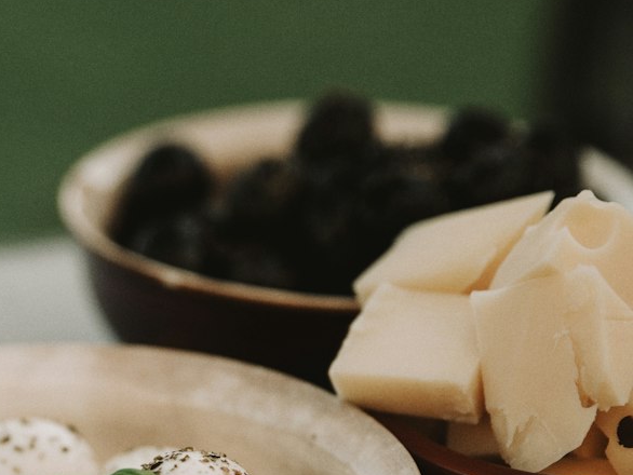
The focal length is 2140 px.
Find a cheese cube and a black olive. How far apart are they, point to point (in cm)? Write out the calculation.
Cheese cube: pixel (454, 248), depth ≈ 43.4 cm
Black olive: pixel (161, 189), depth ≈ 52.8 cm
Offset across the image ≈ 6.3 cm
Depth offset = 52.8 − 43.4 = 9.4 cm
Straight-line distance = √(offset across the image² + depth offset²) = √(6.3² + 9.4²) = 11.3 cm
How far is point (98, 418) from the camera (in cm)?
44.4
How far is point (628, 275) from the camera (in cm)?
40.7
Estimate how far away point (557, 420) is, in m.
0.400
